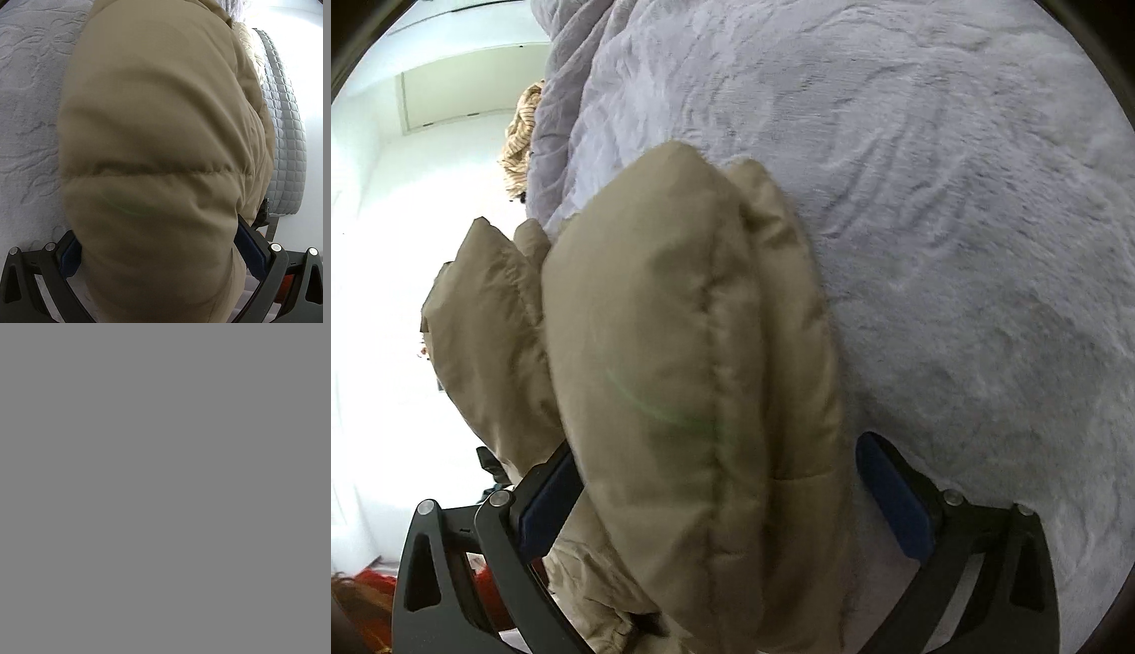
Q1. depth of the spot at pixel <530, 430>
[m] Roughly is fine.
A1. 0.11 metres.

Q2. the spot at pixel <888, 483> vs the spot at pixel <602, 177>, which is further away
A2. The spot at pixel <602, 177>.

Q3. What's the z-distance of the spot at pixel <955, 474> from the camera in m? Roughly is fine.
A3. 0.07 metres.

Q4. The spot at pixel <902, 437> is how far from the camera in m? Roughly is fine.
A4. 0.09 metres.

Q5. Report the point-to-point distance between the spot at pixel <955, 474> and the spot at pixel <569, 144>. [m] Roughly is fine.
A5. 0.64 metres.

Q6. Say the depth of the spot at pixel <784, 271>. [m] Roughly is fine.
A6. 0.09 metres.

